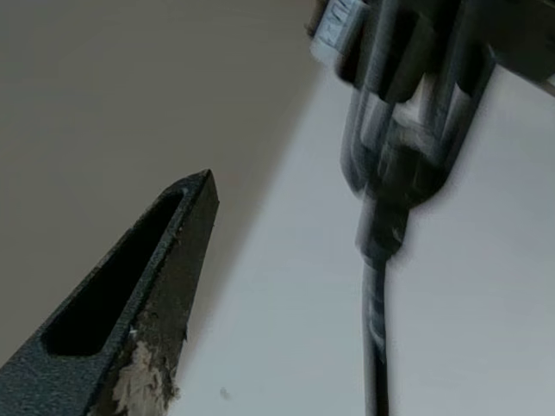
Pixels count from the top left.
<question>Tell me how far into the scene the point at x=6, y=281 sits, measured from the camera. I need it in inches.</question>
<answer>15.4</answer>
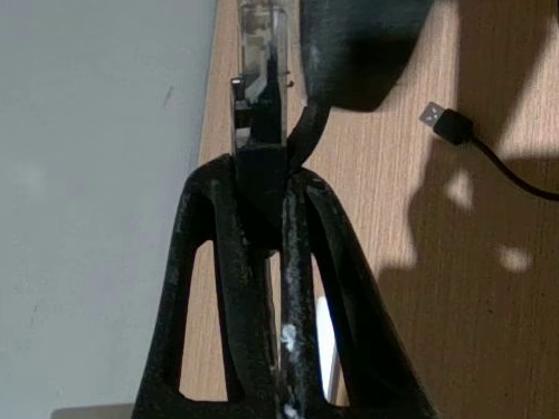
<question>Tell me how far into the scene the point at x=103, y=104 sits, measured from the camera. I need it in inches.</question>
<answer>18.5</answer>
